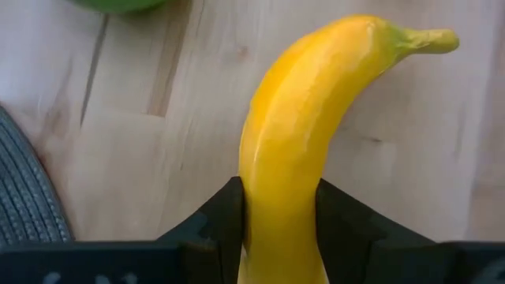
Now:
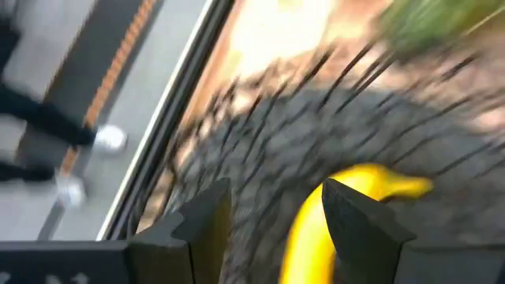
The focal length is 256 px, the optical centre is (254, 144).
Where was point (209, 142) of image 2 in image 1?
out of view
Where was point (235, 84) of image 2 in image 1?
out of view
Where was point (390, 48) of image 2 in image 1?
out of view
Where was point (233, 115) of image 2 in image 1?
out of view
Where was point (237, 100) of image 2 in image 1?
out of view
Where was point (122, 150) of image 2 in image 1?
out of view
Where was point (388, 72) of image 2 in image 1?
out of view
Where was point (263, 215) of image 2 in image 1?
out of view
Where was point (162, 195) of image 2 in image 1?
out of view
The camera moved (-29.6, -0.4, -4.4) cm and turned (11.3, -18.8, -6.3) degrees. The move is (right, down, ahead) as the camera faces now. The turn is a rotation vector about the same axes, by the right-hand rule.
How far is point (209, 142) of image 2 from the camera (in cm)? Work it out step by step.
Same point in image 1: out of view, so can't triangulate
Estimated depth: about 28.7 cm
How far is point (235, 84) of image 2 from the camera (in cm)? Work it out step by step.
Same point in image 1: out of view, so can't triangulate
Estimated depth: about 30.2 cm
